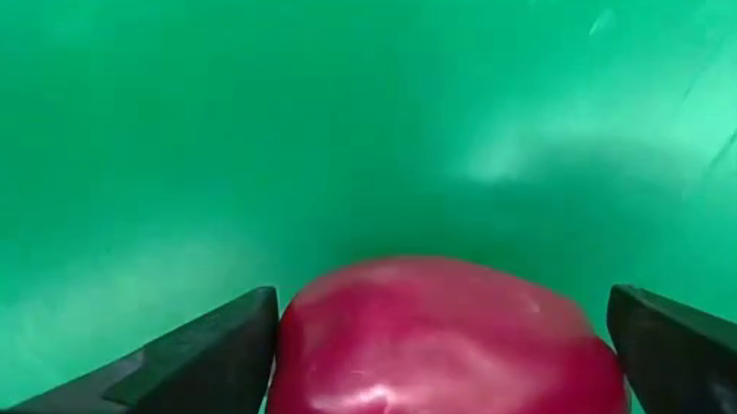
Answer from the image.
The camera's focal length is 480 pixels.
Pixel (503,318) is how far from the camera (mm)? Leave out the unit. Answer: 87
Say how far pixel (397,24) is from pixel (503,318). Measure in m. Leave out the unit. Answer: 0.084
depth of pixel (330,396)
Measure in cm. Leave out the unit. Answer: 8.1
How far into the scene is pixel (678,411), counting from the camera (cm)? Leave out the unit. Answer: 7.9
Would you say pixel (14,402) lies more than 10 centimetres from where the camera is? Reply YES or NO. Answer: YES
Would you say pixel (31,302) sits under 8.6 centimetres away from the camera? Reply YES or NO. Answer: NO
